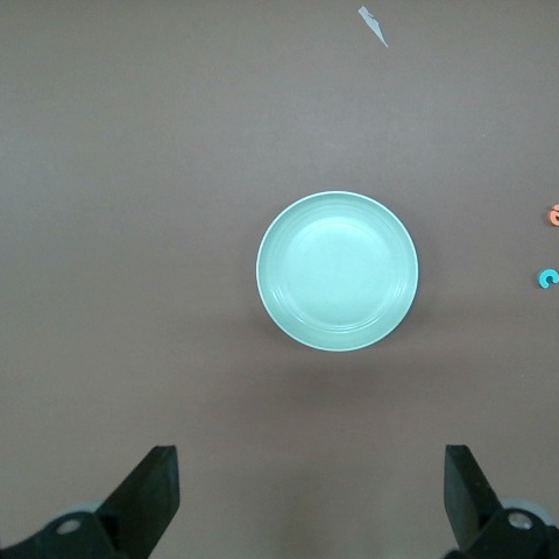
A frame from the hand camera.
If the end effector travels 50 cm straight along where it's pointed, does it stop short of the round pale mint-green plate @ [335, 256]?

no

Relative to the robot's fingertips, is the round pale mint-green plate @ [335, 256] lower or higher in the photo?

higher

